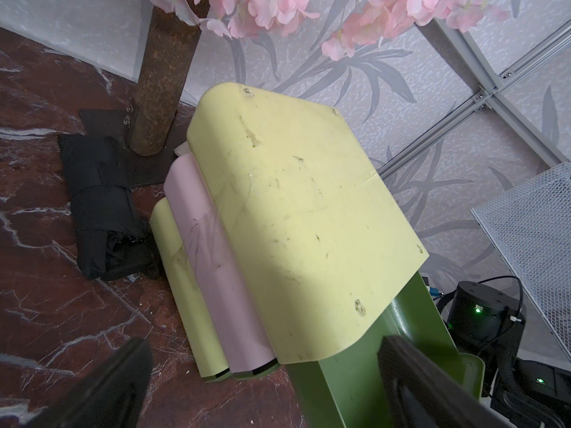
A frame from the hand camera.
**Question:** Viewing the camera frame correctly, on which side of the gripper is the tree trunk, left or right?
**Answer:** left

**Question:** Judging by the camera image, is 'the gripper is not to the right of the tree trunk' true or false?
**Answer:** false

